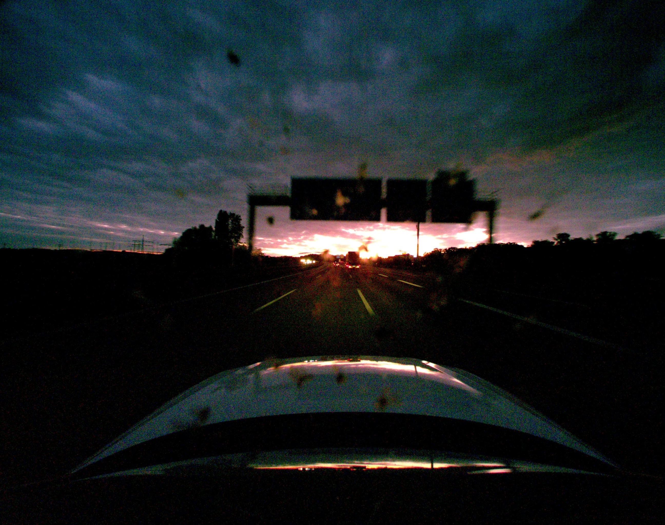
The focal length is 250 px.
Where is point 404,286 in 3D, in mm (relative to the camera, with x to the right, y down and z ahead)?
(4172, 1563, 15294)

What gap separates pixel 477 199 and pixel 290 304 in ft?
72.8

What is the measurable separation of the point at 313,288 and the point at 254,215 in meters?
14.6

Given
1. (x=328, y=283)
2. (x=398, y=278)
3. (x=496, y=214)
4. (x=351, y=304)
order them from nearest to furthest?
(x=351, y=304)
(x=328, y=283)
(x=398, y=278)
(x=496, y=214)

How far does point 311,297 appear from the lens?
1107cm

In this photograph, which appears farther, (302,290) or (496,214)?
(496,214)

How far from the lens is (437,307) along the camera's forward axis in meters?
8.16

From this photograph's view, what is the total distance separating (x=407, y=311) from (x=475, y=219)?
19.8 metres

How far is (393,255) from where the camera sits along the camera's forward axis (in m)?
77.2

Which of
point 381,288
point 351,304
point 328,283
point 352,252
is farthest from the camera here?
point 352,252

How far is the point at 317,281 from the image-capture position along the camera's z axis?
21.2 metres

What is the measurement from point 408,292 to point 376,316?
5.89 metres

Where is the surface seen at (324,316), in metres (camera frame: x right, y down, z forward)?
(-0.35, 1.56, 7.06)

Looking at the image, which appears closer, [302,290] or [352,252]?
[302,290]

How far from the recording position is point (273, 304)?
9415 mm

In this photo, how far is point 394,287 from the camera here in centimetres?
1484

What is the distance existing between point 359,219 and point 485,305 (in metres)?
17.1

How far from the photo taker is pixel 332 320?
262 inches

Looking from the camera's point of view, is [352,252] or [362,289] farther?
[352,252]

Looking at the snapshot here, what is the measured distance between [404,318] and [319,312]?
8.53 feet

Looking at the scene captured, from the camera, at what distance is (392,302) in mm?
9569

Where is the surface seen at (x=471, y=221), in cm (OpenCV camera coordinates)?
(1283, -373, 2379)

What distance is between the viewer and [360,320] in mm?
6579
